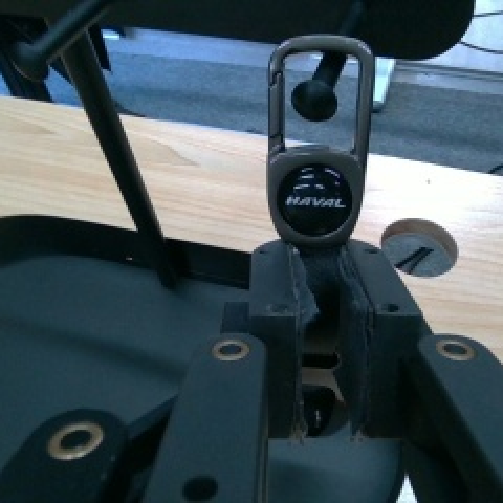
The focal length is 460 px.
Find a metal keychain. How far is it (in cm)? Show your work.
Position in the image: (315, 172)
Edge pixels: (321, 36), (321, 246)
Apparent span = 246 - 36 = 210 px
Physical span ≈ 4.5 cm
Depth = focal length · physical span / apparent span = 460 · 4.5 / 210 = 9.9 cm
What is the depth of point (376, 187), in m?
0.335
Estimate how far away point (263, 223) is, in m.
0.317
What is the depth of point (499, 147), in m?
1.374
